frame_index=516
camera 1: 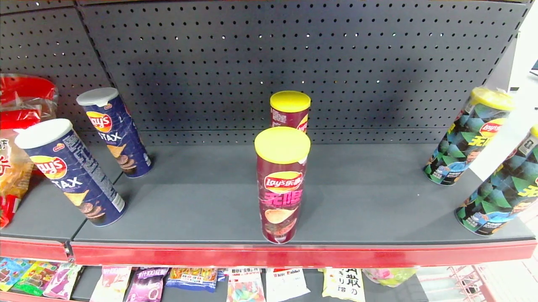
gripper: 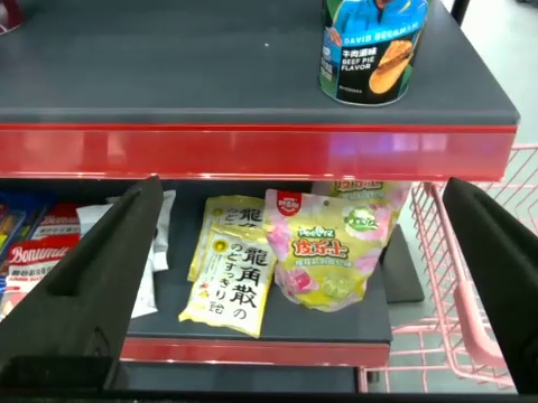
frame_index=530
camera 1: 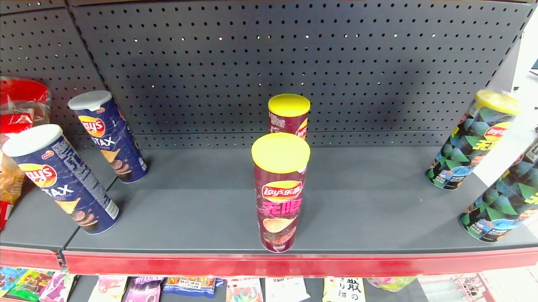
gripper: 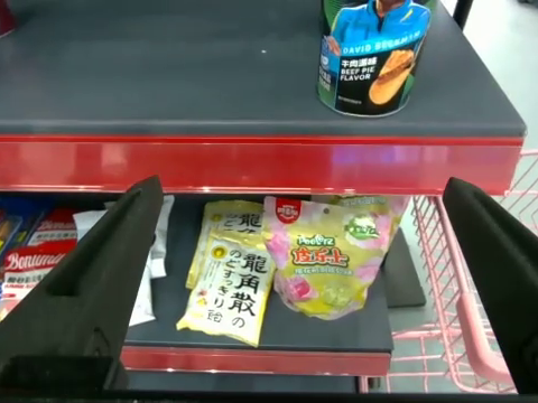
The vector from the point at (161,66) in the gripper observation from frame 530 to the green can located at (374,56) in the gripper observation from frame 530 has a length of 7.1 inches.
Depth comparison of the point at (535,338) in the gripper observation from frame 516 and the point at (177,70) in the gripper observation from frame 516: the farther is the point at (177,70) in the gripper observation from frame 516.
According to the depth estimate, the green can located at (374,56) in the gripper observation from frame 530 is 8.4 inches from the camera.
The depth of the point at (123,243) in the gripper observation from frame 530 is 3.6 inches.
